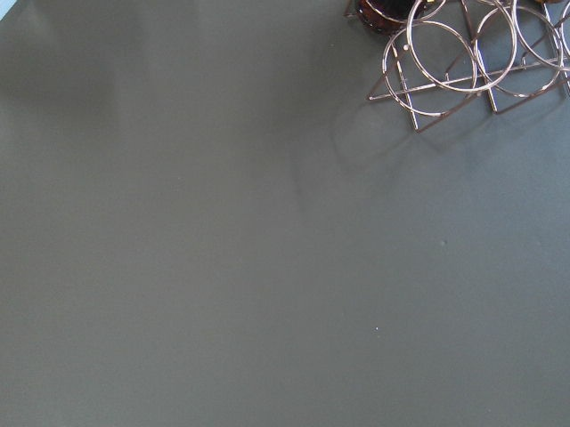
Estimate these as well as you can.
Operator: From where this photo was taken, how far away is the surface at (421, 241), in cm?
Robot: Maybe 41.6 centimeters.
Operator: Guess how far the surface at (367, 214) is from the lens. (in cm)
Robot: Approximately 41.3 centimeters.
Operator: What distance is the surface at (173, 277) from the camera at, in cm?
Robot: 39.1 centimeters.
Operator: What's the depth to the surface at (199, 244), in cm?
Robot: I'd say 39.6 centimeters.
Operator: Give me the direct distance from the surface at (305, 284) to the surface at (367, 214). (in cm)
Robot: roughly 9.3 centimeters
